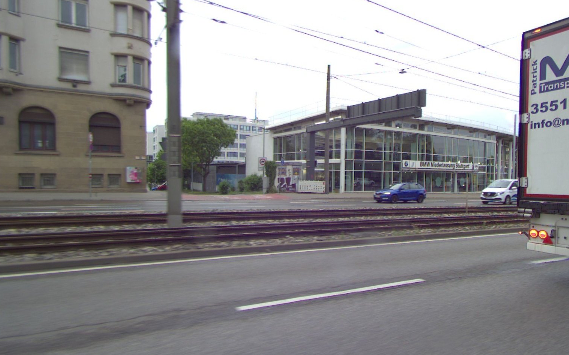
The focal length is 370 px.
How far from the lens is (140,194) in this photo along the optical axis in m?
24.1

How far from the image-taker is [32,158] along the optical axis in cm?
2353

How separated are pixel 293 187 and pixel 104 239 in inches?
1006

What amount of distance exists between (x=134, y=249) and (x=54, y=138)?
67.7 ft

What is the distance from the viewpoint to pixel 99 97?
2505cm

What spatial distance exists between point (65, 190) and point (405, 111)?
2128 centimetres

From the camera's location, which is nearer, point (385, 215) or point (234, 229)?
point (234, 229)

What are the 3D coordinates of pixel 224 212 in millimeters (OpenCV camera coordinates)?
(-2068, 1168, 12942)

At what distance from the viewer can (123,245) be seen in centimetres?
748

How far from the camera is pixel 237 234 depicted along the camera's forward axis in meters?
9.04

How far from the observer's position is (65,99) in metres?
24.2

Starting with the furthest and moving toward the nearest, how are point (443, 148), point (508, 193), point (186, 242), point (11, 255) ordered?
point (443, 148)
point (186, 242)
point (11, 255)
point (508, 193)

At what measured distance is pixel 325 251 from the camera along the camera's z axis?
26.0ft

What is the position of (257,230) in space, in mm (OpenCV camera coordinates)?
(-650, 1281, 9309)

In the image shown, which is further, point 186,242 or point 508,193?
point 186,242

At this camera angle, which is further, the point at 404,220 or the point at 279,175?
the point at 279,175

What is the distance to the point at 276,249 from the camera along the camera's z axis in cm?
794

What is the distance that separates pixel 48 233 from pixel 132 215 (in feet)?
11.4

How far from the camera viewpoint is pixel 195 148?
65818mm

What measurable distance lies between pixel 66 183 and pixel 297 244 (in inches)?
837

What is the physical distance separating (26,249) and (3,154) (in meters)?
19.7

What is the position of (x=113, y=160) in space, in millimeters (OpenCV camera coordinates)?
(-11308, -1073, 25511)

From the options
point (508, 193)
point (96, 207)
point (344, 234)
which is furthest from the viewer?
point (96, 207)
